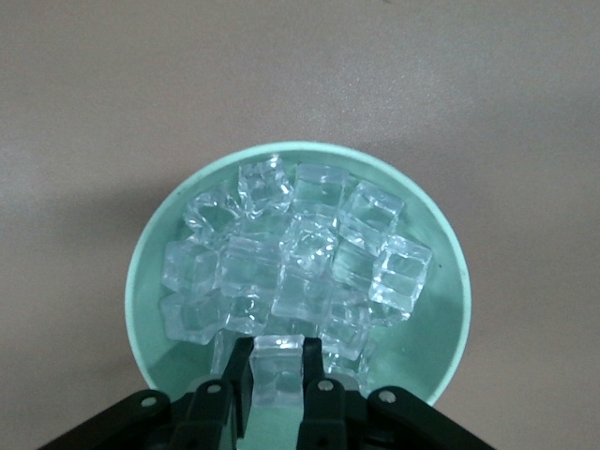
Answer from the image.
Depth reading at the bowl at (445,309), in mm? Just the number. 151
Need depth of point (213,328) from the camera. Give it in mm. Just the number. 157
Is point (407,142) farther from the camera than point (427,415), or is it the other way around? point (407,142)
Estimate the camera's range to point (74,128). Give it in mm. Just the number. 179
What is the distance between the camera and point (202,47), in mm? Just the number. 173
